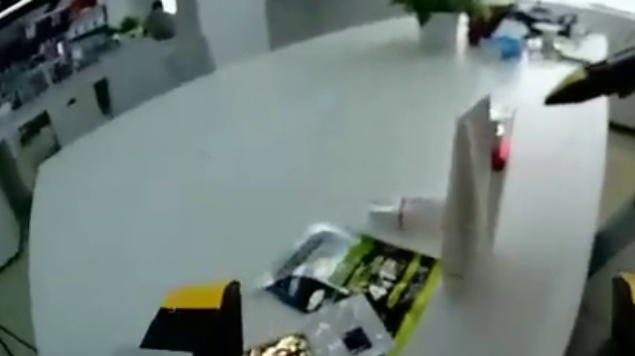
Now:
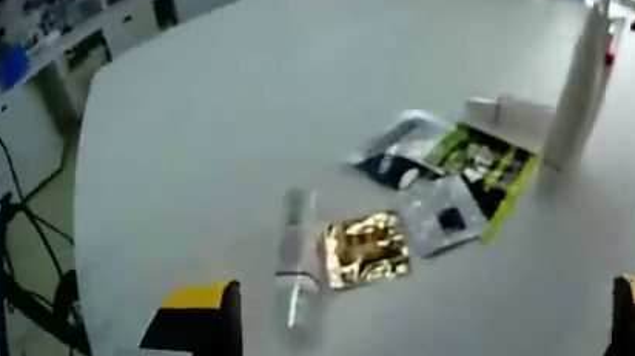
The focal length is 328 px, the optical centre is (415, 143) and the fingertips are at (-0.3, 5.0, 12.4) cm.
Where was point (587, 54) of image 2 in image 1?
[465, 170]
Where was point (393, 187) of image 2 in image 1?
[302, 309]
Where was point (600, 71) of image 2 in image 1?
[486, 181]
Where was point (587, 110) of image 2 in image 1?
[474, 224]
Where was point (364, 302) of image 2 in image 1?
out of view
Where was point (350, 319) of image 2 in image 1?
out of view
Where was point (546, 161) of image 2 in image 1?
[446, 271]
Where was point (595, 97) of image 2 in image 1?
[483, 209]
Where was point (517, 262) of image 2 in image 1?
out of view
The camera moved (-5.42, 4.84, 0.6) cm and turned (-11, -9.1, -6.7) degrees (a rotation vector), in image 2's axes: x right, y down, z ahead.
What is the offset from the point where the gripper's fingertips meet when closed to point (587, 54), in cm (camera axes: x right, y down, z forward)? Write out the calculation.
Match in image 1: (465, 170)
Lens distortion: too large to triangulate
Estimated depth: about 19.4 cm
Right of the camera: about 11.7 cm
Down from the camera: about -6.0 cm
Offset = (right, down, depth) - fingertips = (11.7, -6.0, 19.4) - (-0.3, 5.0, 12.4) = (12.0, -11.0, 7.0) cm
Between the fingers? no
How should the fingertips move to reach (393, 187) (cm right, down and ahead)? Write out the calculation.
Match in image 1: (302, 309)
Lens distortion: too large to triangulate
Estimated depth: about 29.3 cm
Right of the camera = (x - centre x) * depth / focal length = (393 - 415) * 29.3 / 328 = -2.0 cm
Down from the camera = (y - centre y) * depth / focal length = (187 - 143) * 29.3 / 328 = 3.9 cm
Offset = (right, down, depth) - fingertips = (-2.0, 3.9, 29.3) - (-0.3, 5.0, 12.4) = (-1.7, -1.1, 16.9) cm
Between the fingers? no
